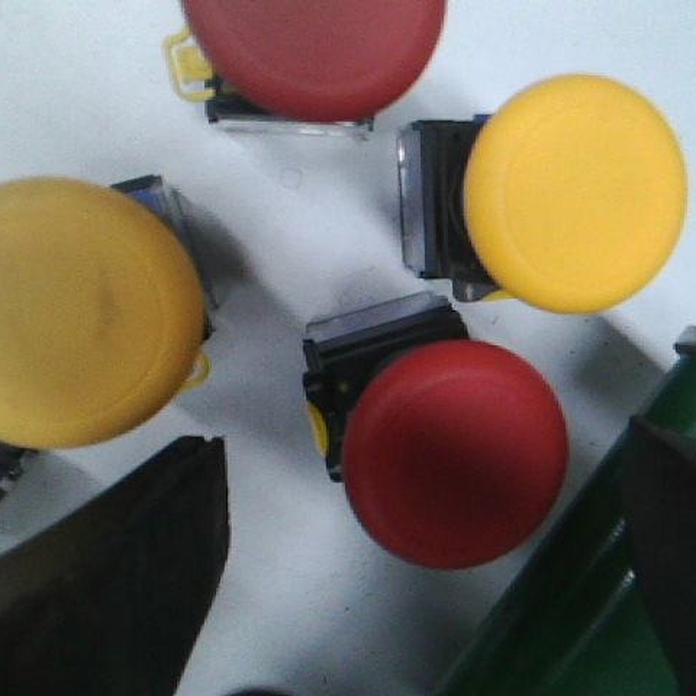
Compared to 5cm, is the yellow button located at (574, 184) wider?
a. No b. Yes
-> a
Compared to 5cm, is the red button located at (456, 441) wider?
a. Yes b. No
-> b
Not the pixel distance, the real one: how far is the yellow button located at (574, 184) from the red button located at (456, 441)?
a. 1.2cm b. 4.5cm c. 2.3cm
-> b
